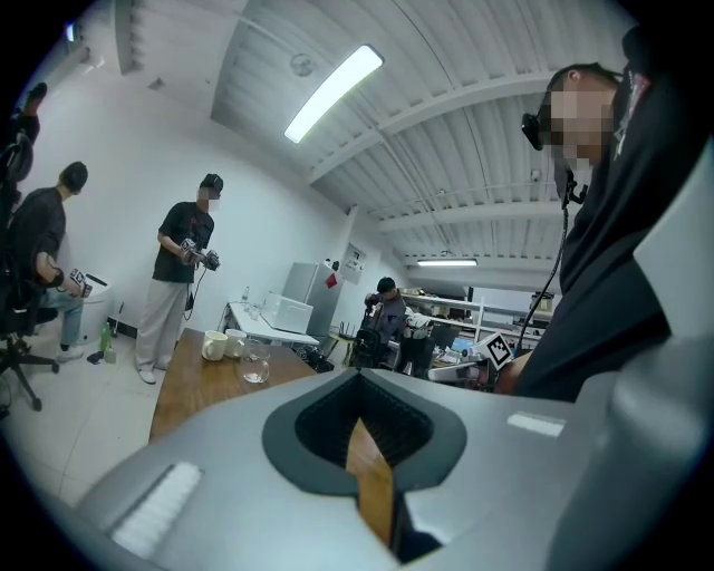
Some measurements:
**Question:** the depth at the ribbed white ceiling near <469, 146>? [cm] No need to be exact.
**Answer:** 124

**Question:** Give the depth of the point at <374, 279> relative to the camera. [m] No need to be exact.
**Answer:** 3.25

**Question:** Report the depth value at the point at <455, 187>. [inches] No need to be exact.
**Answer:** 72

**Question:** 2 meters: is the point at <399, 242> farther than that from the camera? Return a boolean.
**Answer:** true

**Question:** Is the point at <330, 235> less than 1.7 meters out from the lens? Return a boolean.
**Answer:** false

